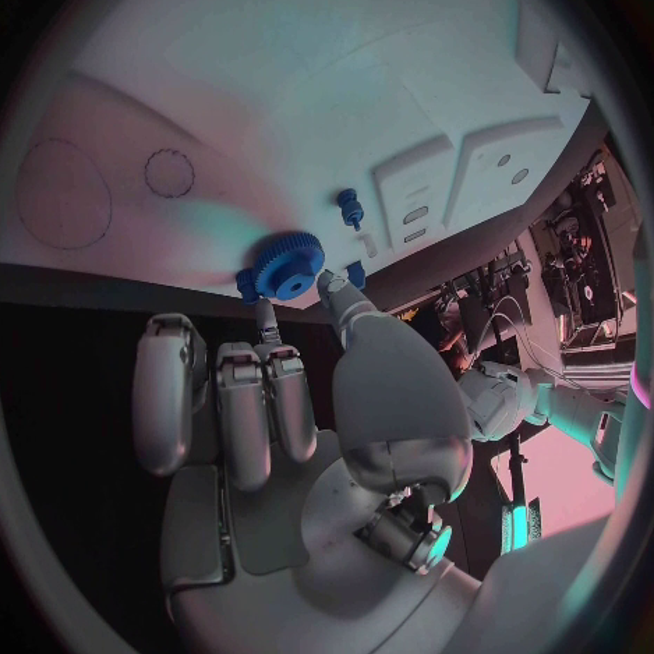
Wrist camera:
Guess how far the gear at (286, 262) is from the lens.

Around 5.3 inches.

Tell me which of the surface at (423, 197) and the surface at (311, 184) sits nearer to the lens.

The surface at (311, 184), I think.

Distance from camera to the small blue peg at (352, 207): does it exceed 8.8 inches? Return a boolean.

false

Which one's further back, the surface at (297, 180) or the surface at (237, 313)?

the surface at (237, 313)

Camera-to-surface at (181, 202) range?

Roughly 2.7 inches.

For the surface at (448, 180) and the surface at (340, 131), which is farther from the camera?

The surface at (448, 180), I'd say.

